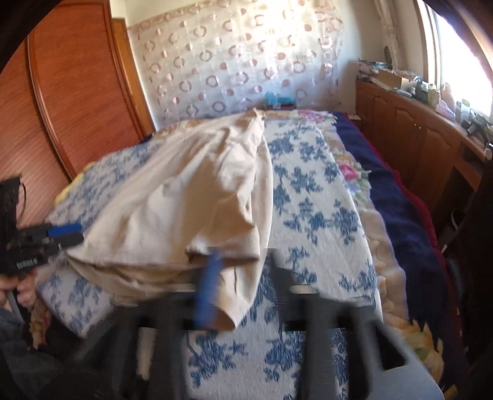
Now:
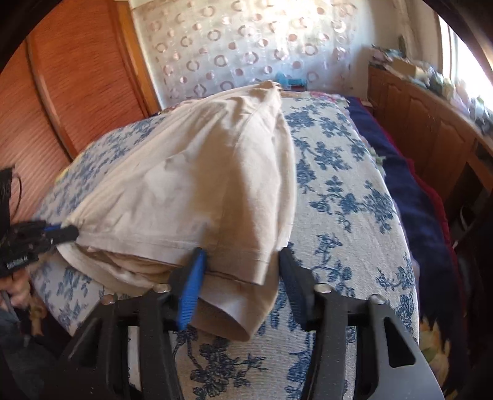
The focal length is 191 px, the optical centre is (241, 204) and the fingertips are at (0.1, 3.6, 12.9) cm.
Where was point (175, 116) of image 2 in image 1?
[170, 145]
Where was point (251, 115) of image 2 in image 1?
[236, 146]
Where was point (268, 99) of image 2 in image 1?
[251, 128]
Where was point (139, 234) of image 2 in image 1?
[146, 250]
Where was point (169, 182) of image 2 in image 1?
[169, 207]
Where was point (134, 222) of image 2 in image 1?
[141, 240]
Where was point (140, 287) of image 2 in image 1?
[148, 293]
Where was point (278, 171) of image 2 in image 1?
[257, 195]
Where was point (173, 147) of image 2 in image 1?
[169, 174]
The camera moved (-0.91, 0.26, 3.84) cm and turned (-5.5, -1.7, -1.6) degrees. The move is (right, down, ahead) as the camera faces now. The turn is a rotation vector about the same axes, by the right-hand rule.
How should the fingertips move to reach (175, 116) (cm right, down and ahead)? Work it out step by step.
Match in image 1: (170, 145)
Lens distortion: too large to triangulate
Depth by eye ≈ 27.2 cm
Right of the camera ≈ -10.7 cm
Down from the camera ≈ -14.2 cm
From the fingertips = (right, down, depth) - fingertips = (-10.7, -14.2, 27.2) - (0.1, 3.6, 12.9) = (-10.8, -17.8, 14.3) cm
Between the fingers? no
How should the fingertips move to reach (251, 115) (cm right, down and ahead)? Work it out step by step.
Match in image 1: (236, 146)
Lens distortion: too large to triangulate
Depth by eye ≈ 20.2 cm
Right of the camera ≈ 1.1 cm
Down from the camera ≈ -10.2 cm
From the fingertips = (right, down, depth) - fingertips = (1.1, -10.2, 20.2) - (0.1, 3.6, 12.9) = (1.0, -13.8, 7.3) cm
Between the fingers? no
